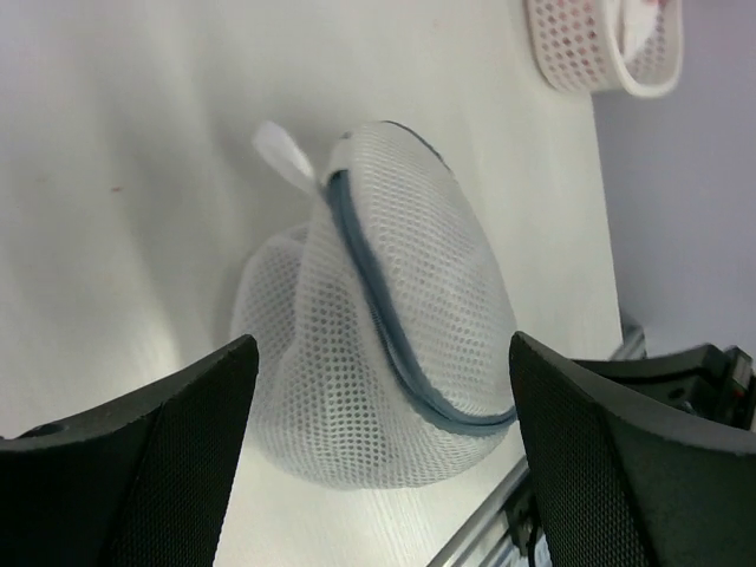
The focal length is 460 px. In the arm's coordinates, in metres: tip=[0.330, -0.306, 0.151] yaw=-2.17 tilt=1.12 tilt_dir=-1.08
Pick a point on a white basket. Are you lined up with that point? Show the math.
White basket: at (579, 56)
Where the gripper would land, going straight down: (205, 329)
Gap right in the picture ≈ 0.331 m
Gap up in the picture ≈ 0.251 m
Picture right, in the arm's axes = (cos(yaw), sin(yaw)) = (cos(-2.17), sin(-2.17)) = (-0.564, -0.826)
Picture up, in the arm's axes = (-sin(yaw), cos(yaw)) = (0.826, -0.564)
Move = gap right × picture right + gap up × picture up = 0.331 × (-0.564, -0.826) + 0.251 × (0.826, -0.564) = (0.021, -0.415) m
Target = tip + move = (0.330, -0.306) + (0.021, -0.415) = (0.351, -0.721) m
Distance to move = √(0.021² + (-0.415)²) = 0.416 m
Lined up (within 0.02 m)? 0.416 ≥ 0.02, so no
